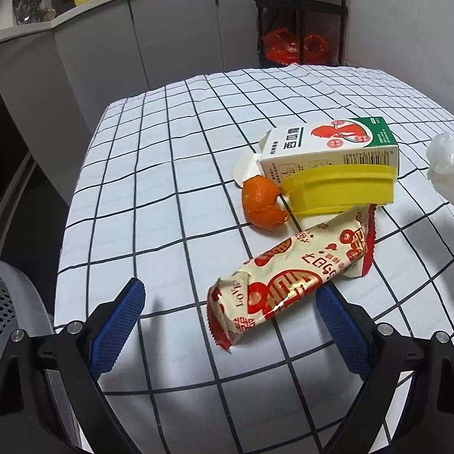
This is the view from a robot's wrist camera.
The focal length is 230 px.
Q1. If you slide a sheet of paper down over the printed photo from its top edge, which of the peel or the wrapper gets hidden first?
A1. the peel

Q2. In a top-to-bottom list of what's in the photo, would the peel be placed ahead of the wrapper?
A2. yes

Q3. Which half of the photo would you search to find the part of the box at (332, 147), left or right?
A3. right

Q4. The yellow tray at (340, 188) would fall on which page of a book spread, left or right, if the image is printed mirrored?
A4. left

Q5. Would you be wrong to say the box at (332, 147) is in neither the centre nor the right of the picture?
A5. yes

